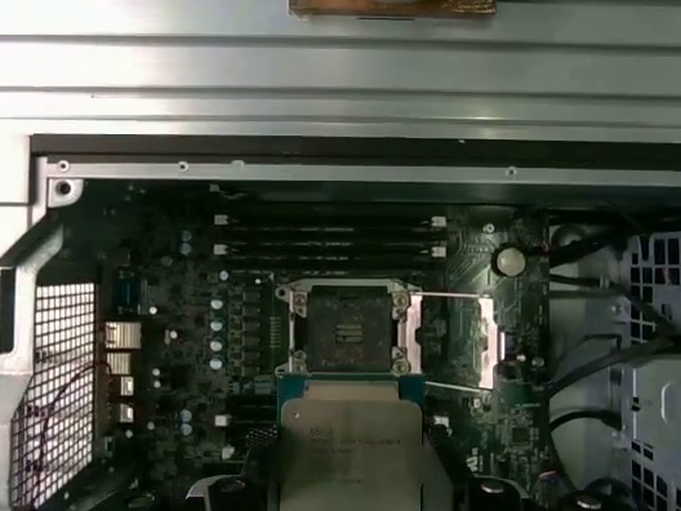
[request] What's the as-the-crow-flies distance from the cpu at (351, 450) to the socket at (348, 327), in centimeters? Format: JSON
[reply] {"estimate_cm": 20.6}
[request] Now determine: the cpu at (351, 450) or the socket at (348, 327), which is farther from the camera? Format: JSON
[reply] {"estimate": "socket"}
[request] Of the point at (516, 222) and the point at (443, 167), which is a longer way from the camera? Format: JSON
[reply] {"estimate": "point at (516, 222)"}
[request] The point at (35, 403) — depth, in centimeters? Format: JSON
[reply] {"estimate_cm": 23.1}
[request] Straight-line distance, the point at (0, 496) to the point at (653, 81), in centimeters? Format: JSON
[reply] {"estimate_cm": 48.9}
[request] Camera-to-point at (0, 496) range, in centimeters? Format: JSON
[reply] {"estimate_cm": 20.2}
